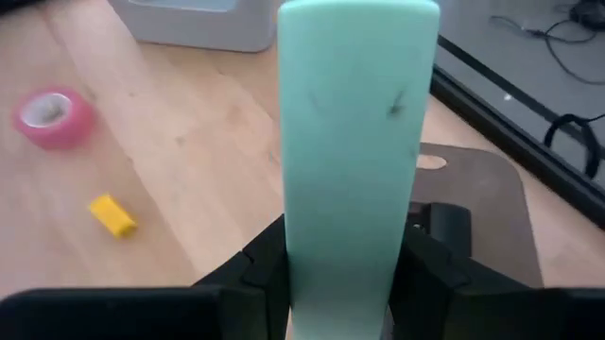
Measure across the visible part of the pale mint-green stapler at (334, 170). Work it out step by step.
Actual size ≈ 2.4 cm
Edge pixels: (283, 170), (414, 170)
Size in the image = 414 - 283 = 131 px
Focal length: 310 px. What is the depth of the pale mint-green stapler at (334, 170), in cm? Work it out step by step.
Depth = focal length · actual size / size in the image = 310 · 2.4 / 131 = 5.7 cm
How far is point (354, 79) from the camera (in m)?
0.050
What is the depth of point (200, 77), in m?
0.347
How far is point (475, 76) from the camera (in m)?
1.545
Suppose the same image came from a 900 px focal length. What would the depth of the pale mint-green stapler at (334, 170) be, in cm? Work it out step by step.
Depth = focal length · actual size / size in the image = 900 · 2.4 / 131 = 16.5 cm
